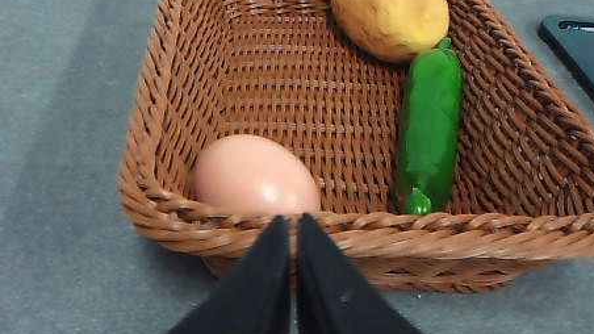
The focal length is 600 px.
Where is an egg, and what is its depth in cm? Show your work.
Pixel: (254, 175)
Opposite edges: (194, 172), (312, 177)
Span in the image = √((312 - 194)² + (177 - 172)²) = 118 px
True span ≈ 4.9 cm
Depth = focal length × true span / span in the image = 600 × 4.9 / 118 = 24.9 cm
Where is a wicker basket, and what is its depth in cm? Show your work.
Pixel: (166, 101)
Opposite edges: (137, 90), (593, 130)
Span in the image = √((593 - 137)² + (130 - 90)²) = 458 px
True span ≈ 19.4 cm
Depth = focal length × true span / span in the image = 600 × 19.4 / 458 = 25.4 cm
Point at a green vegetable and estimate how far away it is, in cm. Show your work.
Pixel: (429, 128)
Opposite edges: (400, 123), (458, 128)
Span in the image = √((458 - 400)² + (128 - 123)²) = 58 px
True span ≈ 2.9 cm
Depth = focal length × true span / span in the image = 600 × 2.9 / 58 = 30.0 cm
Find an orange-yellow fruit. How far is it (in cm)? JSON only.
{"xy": [389, 5], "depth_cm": 36.0}
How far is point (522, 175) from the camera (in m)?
0.27
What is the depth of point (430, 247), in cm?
20.3
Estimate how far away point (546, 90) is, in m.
0.28
